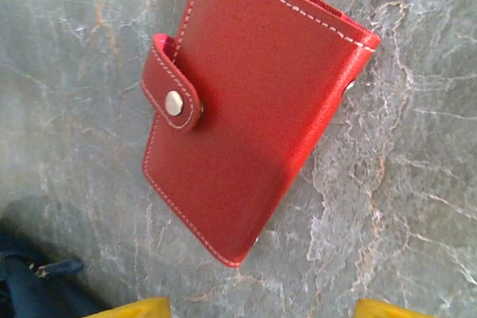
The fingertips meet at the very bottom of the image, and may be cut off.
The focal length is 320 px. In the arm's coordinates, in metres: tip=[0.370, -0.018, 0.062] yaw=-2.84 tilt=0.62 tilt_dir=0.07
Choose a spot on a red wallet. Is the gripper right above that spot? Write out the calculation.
Red wallet: at (243, 123)
Spot straight below the gripper: (328, 250)
Offset right in the picture ≈ -0.028 m
Offset up in the picture ≈ 0.051 m
Picture right, in the arm's axes = (cos(yaw), sin(yaw)) = (cos(-2.84), sin(-2.84)) = (-0.955, -0.297)
Picture up, in the arm's axes = (-sin(yaw), cos(yaw)) = (0.297, -0.955)
Move = offset right × picture right + offset up × picture up = -0.028 × (-0.955, -0.297) + 0.051 × (0.297, -0.955) = (0.042, -0.040) m
Goal = tip + move = (0.370, -0.018) + (0.042, -0.040) = (0.412, -0.058) m
Distance to move = √(0.042² + (-0.040)²) = 0.058 m
Lined up (within 0.02 m)? 0.058 ≥ 0.02, so no
